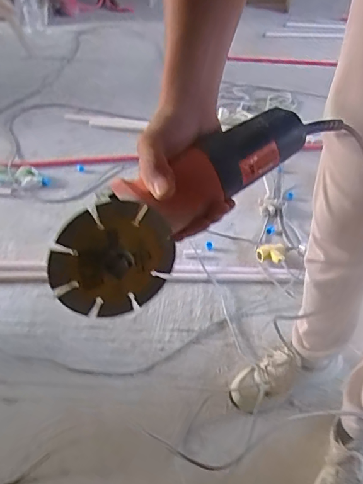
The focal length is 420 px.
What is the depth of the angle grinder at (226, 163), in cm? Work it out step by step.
Opposite edges: (61, 304), (277, 106)
Real span ≈ 27.6 cm
Span in pixels = √((277 - 61)² + (304 - 106)²) = 293 px
Depth = focal length × real span / span in pixels = 420 × 27.6 / 293 = 39.6 cm
